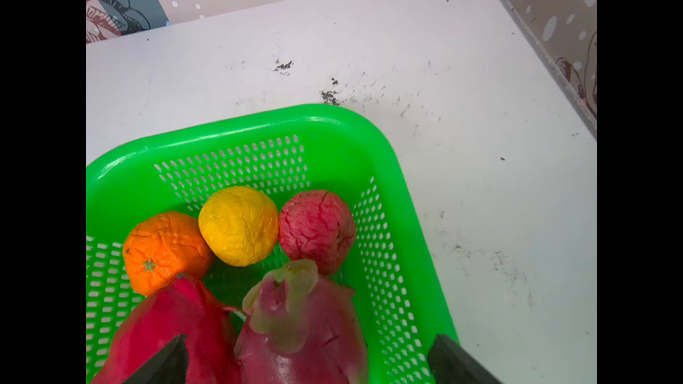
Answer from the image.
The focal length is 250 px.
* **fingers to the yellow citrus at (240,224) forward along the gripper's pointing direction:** 4.4 inches.
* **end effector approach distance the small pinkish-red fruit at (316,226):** 4.2 inches.
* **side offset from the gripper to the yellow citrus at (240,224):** 2.2 inches to the left.
